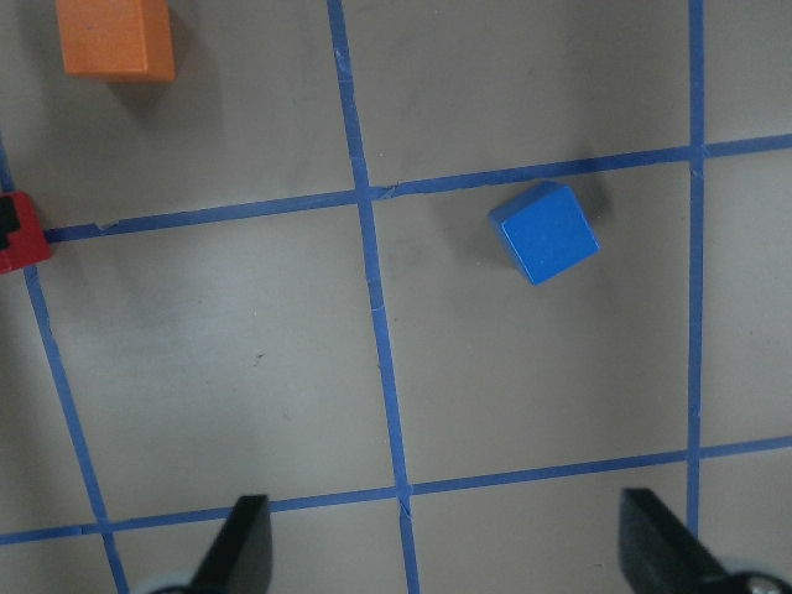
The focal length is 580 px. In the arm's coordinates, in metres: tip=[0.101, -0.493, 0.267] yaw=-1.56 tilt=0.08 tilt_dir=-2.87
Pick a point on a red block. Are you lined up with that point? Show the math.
Red block: pixel (22, 244)
Spot straight below the gripper: (407, 306)
Error right in the picture ≈ -0.258 m
Error up in the picture ≈ 0.055 m
Picture right, in the arm's axes = (cos(yaw), sin(yaw)) = (cos(-1.56), sin(-1.56)) = (0.011, -1.000)
Picture up, in the arm's axes = (-sin(yaw), cos(yaw)) = (1.000, 0.011)
Move = error right × picture right + error up × picture up = -0.258 × (0.011, -1.000) + 0.055 × (1.000, 0.011) = (0.052, 0.259) m
Target = tip + move = (0.101, -0.493) + (0.052, 0.259) = (0.153, -0.234) m
Length of the move = √(0.052² + 0.259²) = 0.264 m
Lined up (within 0.02 m)? 0.264 ≥ 0.02, so no
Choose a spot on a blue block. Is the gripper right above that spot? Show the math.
Blue block: pixel (542, 228)
Spot straight below the gripper: (407, 306)
Error right in the picture ≈ 0.085 m
Error up in the picture ≈ 0.060 m
Picture right, in the arm's axes = (cos(yaw), sin(yaw)) = (cos(-1.56), sin(-1.56)) = (0.011, -1.000)
Picture up, in the arm's axes = (-sin(yaw), cos(yaw)) = (1.000, 0.011)
Move = error right × picture right + error up × picture up = 0.085 × (0.011, -1.000) + 0.060 × (1.000, 0.011) = (0.061, -0.084) m
Target = tip + move = (0.101, -0.493) + (0.061, -0.084) = (0.162, -0.577) m
Length of the move = √(0.061² + (-0.084)²) = 0.104 m
Lined up (within 0.02 m)? 0.104 ≥ 0.02, so no
